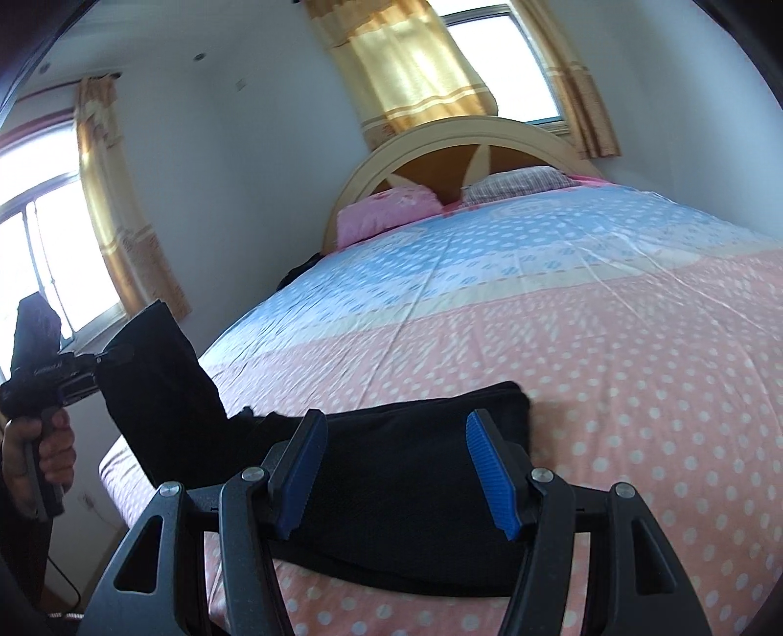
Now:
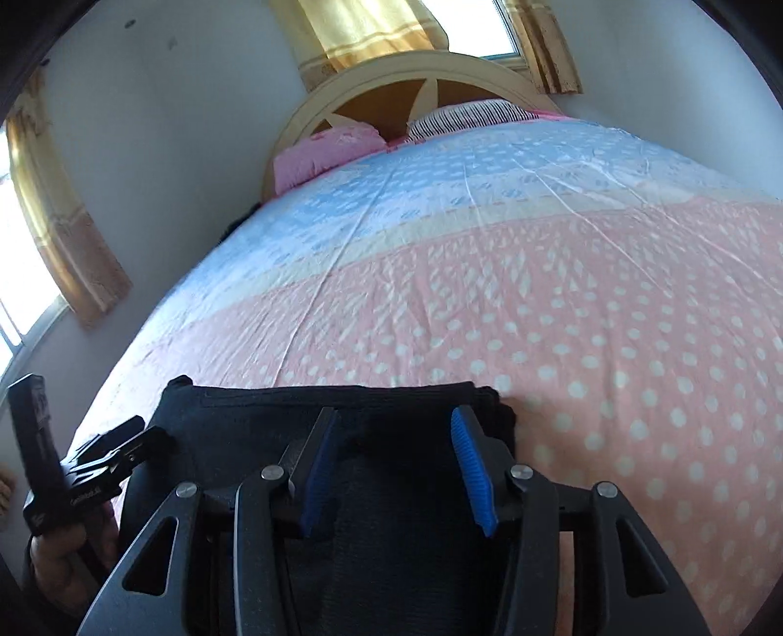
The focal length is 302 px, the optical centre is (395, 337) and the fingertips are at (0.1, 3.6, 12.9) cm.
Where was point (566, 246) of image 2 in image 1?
[589, 307]
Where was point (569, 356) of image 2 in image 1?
[578, 379]
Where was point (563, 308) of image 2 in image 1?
[579, 348]
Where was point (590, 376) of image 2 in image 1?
[591, 392]
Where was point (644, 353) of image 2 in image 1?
[633, 377]
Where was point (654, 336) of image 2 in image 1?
[642, 365]
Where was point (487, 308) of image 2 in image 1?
[526, 349]
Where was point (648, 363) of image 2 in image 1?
[634, 384]
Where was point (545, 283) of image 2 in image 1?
[569, 332]
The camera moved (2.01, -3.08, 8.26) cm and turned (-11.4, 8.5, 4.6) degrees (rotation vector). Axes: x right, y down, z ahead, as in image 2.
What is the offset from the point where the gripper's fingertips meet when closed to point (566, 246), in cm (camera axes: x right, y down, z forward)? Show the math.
Same point in image 1: (589, 307)
Lens distortion: too large to triangulate
Estimated depth ≈ 22.9 cm
Right of the camera ≈ 15.3 cm
Down from the camera ≈ -8.1 cm
Offset = (right, down, depth) − fingertips = (15.3, -8.1, 22.9) − (0.1, 3.6, 12.9) = (15.2, -11.7, 10.0) cm
If I closed now, would that point be between the fingertips? no
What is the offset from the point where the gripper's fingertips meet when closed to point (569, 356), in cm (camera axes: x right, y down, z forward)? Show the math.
Same point in image 1: (578, 379)
Lens distortion: noticeable, but triangulation still works here
Corrected for the turn = (578, 379) rotated by (11.4, -8.5, -4.6) degrees = (521, 306)
Parallax in y = 306 − 356 = -50 px
Pixels from centre = 306 − 337 = -31 px
Depth = (focal length × move down − pixels from centre × move ahead) / parallax = (302 × (-3.08) − (-31) × 8.26) / (-50) = (-930.16 − (-256.06)) / (-50) = -674.1 / (-50) = 13.5 cm
Right of the camera ≈ 8.8 cm
Down from the camera ≈ 1.0 cm
Offset = (right, down, depth) − fingertips = (8.8, 1.0, 13.5) − (0.1, 3.6, 12.9) = (8.7, -2.6, 0.6) cm
If I closed now, would that point be between the fingertips? no
